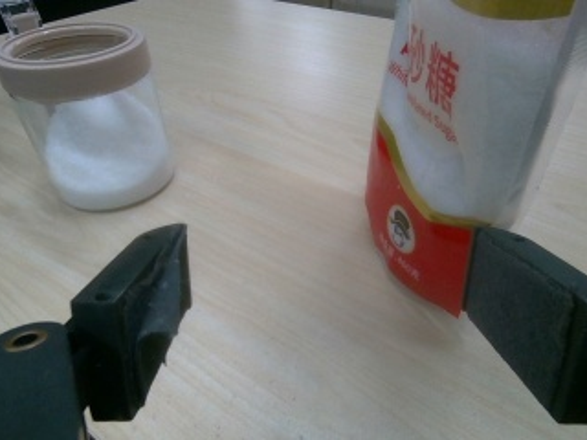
Looking at the point at [430, 26] and the point at [395, 338], the one further back is the point at [395, 338].
Comparing the sugar pouch at [472, 138] with the point at [398, 336], the object at greater depth is the point at [398, 336].
distance from the sugar pouch at [472, 138] to the point at [452, 74] is roughly 0.9 inches
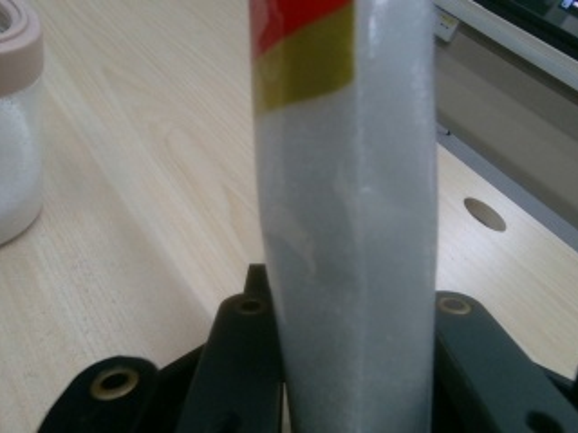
Looking at the bag at [349, 206] and the point at [56, 390], the one further back is the point at [56, 390].
Comparing the point at [111, 313] with the point at [147, 73], the object at greater depth is the point at [147, 73].
distance from the bag at [349, 206] to the point at [495, 71] is roughly 59.5 inches
